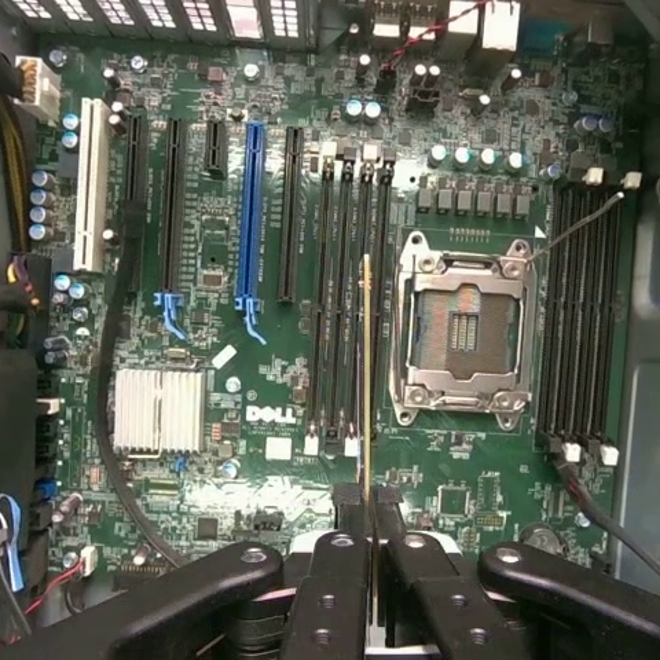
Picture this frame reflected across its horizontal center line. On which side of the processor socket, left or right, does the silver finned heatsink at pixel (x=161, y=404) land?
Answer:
Left.
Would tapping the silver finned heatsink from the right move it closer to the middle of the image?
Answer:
No.
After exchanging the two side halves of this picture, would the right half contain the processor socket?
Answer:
No.
